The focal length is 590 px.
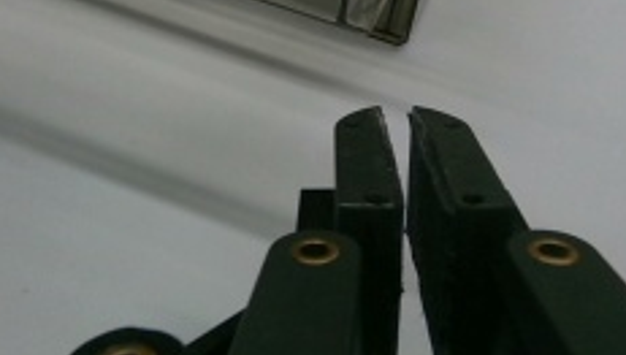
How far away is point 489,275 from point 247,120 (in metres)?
0.137

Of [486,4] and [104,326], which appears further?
[486,4]

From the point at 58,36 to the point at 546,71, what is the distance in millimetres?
190

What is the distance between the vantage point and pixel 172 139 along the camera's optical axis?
192 millimetres

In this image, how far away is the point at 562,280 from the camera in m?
0.063

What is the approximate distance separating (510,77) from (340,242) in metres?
0.182

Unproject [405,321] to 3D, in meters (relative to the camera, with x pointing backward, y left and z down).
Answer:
(-0.160, -0.025, 0.038)

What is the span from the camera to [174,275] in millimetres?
163

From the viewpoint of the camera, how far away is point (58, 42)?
21.6cm

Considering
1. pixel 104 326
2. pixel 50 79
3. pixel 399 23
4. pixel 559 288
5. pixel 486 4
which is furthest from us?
pixel 486 4

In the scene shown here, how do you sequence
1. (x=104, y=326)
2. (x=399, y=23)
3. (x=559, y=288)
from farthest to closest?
1. (x=399, y=23)
2. (x=104, y=326)
3. (x=559, y=288)

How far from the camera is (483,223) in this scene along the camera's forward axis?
0.244ft

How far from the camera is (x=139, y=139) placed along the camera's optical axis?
0.626ft

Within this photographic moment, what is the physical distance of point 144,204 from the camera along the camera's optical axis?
0.577 feet

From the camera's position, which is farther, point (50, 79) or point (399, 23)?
point (399, 23)

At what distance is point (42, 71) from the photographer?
0.205 meters

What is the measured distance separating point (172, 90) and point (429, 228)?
142 millimetres

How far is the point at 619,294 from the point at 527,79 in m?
0.185

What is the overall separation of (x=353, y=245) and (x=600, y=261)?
0.093 ft

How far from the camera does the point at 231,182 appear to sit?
0.184 meters

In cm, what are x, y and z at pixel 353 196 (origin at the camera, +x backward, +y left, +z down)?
(-7.9, -0.6, 0.2)

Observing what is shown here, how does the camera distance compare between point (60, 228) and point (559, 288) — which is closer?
point (559, 288)

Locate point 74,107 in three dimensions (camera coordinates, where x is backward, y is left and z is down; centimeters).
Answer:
(-19.7, 7.8, -2.4)
